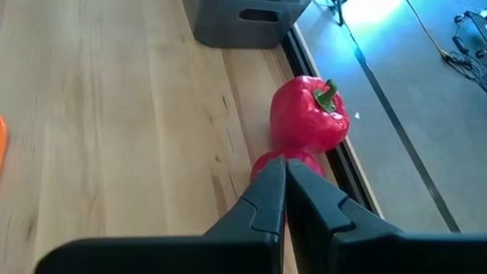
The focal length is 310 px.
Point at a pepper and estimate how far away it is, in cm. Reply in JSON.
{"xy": [308, 113], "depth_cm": 28.0}
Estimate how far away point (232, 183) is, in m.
0.294
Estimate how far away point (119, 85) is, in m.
0.308
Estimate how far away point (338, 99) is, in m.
0.311
